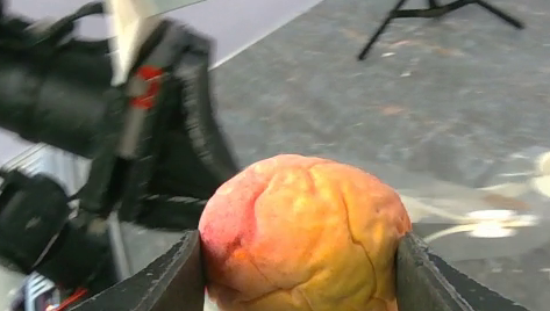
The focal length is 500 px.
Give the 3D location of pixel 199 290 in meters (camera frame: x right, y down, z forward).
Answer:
(-0.019, 0.034, 0.125)

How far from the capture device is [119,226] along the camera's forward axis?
60.2cm

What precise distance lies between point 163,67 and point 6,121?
0.083 meters

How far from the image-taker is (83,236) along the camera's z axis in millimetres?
542

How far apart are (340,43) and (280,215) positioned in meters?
0.561

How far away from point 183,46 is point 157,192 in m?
0.080

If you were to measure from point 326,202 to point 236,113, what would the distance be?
532 mm

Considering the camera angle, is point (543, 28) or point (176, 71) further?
point (543, 28)

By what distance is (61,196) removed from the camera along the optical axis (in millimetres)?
501

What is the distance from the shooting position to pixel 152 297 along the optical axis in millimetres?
94

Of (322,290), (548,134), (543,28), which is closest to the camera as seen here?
(322,290)

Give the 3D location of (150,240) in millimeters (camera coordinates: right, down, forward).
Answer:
(-138, 96, 568)

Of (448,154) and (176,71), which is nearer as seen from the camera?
(176,71)

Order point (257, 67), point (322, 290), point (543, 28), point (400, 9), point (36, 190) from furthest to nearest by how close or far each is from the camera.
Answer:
point (257, 67), point (400, 9), point (543, 28), point (36, 190), point (322, 290)

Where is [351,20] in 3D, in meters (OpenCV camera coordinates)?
(0.105, -0.182, 0.683)

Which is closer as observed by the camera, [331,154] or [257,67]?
[331,154]

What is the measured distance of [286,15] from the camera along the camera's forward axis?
75.8cm

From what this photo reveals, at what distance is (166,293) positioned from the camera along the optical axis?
99 mm

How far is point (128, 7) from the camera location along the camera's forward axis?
208mm

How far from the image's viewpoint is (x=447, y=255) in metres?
0.410

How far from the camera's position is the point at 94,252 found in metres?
0.551

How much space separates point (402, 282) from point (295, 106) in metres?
0.499

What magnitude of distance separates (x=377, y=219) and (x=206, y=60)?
5.97 inches
